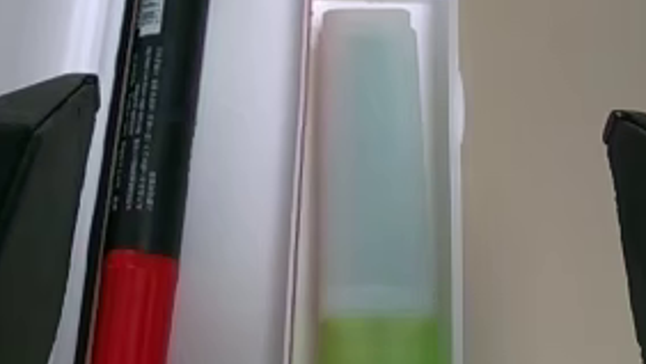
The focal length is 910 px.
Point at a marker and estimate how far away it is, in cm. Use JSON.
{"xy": [150, 159], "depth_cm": 21.7}
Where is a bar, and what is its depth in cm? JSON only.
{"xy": [376, 225], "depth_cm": 21.7}
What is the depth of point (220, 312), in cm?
21.2
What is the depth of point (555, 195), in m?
0.220
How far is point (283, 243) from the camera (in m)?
0.218
